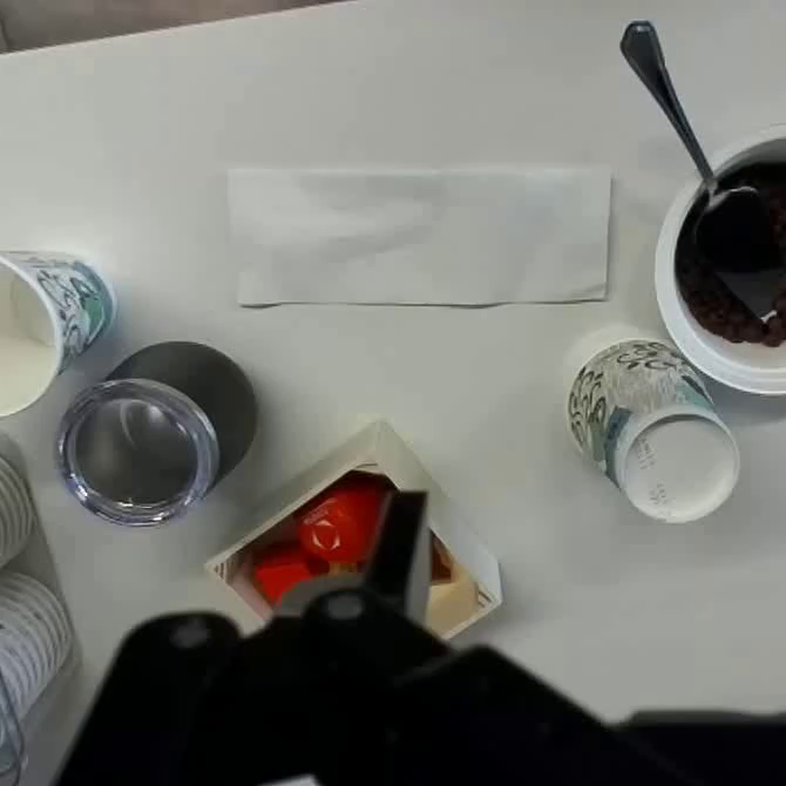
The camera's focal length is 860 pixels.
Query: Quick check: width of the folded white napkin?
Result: 3.3in
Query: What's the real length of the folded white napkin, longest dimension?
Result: 9.2in
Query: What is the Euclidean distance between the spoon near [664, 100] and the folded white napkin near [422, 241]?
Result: 6.5in
